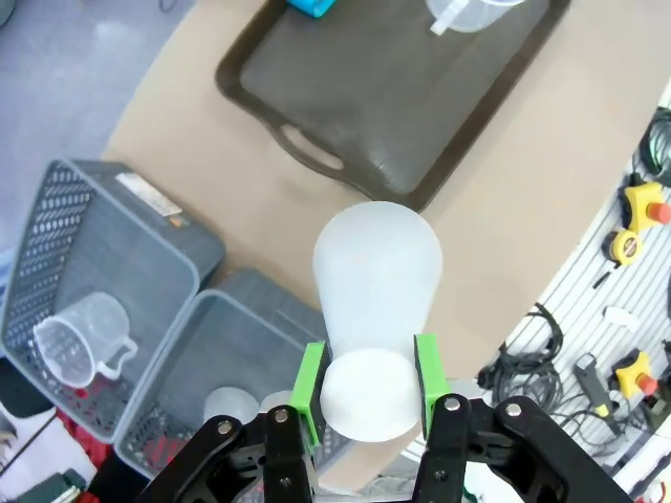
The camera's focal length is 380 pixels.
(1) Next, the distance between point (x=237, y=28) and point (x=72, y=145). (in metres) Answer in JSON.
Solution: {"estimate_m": 1.392}
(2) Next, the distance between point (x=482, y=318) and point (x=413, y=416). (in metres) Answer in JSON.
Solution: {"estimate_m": 0.395}
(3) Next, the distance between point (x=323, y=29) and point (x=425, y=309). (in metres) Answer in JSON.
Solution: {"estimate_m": 0.363}
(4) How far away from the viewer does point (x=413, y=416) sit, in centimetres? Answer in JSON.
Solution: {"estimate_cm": 12.7}
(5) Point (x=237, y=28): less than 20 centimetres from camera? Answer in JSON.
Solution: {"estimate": false}
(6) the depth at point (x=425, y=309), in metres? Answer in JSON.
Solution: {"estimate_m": 0.183}
